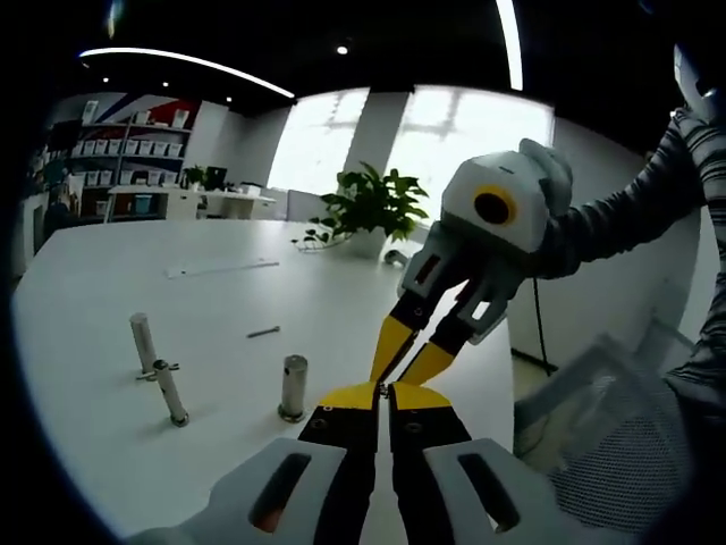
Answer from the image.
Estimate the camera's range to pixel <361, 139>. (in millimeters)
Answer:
2742 mm
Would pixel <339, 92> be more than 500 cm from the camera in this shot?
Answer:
No
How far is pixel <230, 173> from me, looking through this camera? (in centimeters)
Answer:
428.3 cm
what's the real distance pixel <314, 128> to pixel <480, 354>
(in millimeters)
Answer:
4082 mm
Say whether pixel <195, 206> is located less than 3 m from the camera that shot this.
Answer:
Yes
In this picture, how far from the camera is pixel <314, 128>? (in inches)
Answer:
130.0 in
